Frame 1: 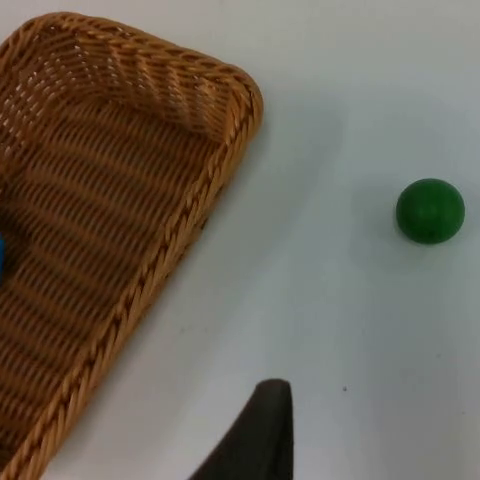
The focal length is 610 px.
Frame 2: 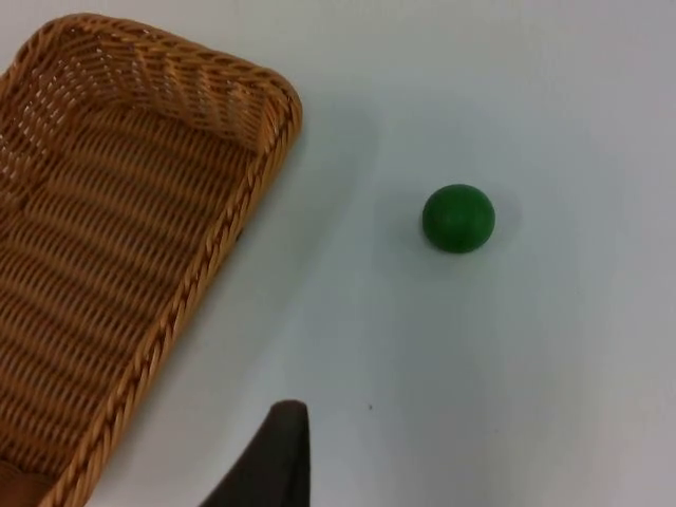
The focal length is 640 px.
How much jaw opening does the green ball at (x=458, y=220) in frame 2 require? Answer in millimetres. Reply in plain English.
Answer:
Just about 44 mm.
